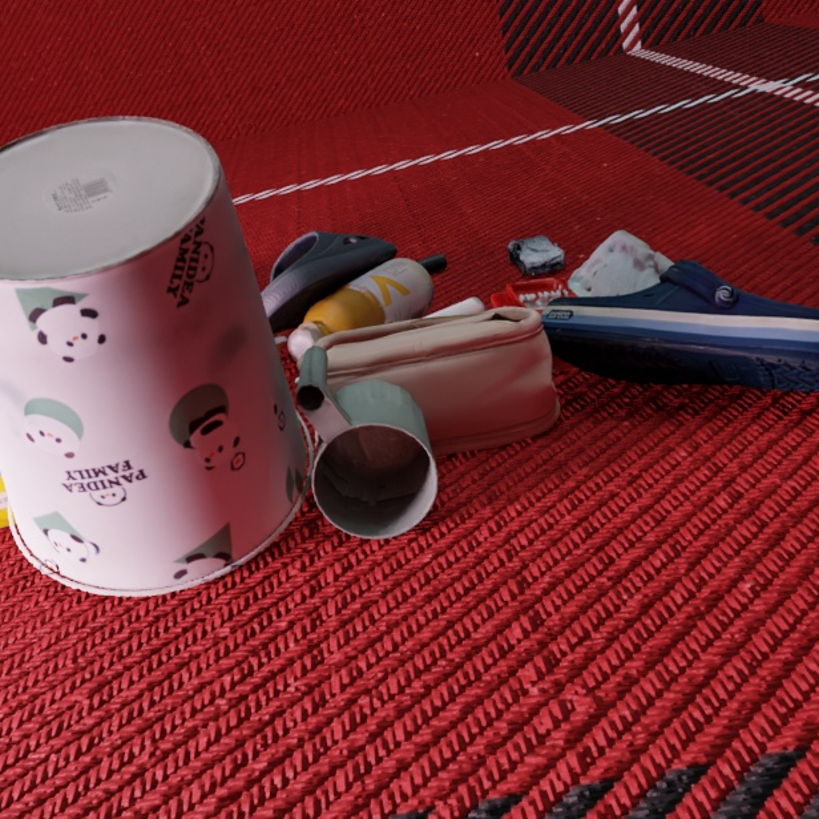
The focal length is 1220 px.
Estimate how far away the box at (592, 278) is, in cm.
111.3
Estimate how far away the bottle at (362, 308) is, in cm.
120.7
